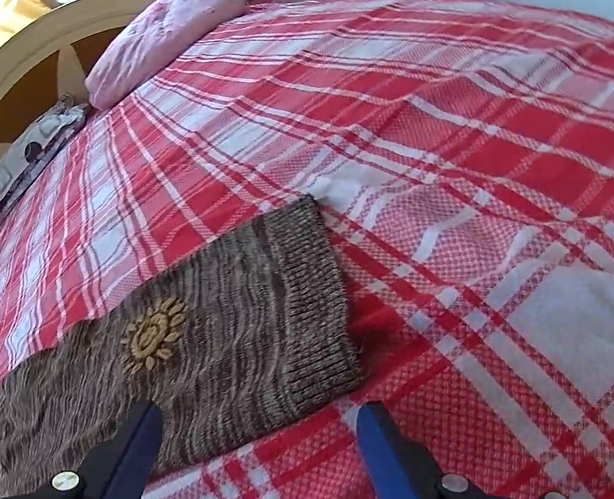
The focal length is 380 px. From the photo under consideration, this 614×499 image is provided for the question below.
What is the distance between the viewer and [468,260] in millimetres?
141

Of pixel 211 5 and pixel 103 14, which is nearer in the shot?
pixel 211 5

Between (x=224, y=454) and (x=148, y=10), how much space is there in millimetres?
1429

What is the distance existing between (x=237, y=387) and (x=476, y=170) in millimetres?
157

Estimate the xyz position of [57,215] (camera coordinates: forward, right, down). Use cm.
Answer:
(54.0, -42.0, -7.4)

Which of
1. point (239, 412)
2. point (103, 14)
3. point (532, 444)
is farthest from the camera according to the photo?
point (103, 14)

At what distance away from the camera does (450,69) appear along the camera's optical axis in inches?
10.14

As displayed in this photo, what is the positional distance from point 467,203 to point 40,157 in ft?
4.533

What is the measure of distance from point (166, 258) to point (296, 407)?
18.2 cm

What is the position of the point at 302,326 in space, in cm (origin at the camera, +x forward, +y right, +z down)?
(15.5, -0.2, 3.2)

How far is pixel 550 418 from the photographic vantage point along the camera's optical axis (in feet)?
0.286

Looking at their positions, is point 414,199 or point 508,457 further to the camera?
point 414,199

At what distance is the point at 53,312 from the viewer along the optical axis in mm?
318

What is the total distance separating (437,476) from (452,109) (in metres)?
0.217

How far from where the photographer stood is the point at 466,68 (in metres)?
0.248

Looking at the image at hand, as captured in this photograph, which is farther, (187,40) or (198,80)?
(187,40)

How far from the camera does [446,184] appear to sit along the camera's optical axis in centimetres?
18.0

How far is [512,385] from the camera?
0.331 feet

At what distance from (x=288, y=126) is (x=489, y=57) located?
18.3 cm

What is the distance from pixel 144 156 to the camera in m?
0.468

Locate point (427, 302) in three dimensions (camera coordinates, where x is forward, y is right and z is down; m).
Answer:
(0.133, 0.045, 0.018)

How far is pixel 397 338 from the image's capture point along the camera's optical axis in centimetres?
13.3

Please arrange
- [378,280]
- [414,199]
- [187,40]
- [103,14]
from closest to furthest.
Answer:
[378,280]
[414,199]
[187,40]
[103,14]
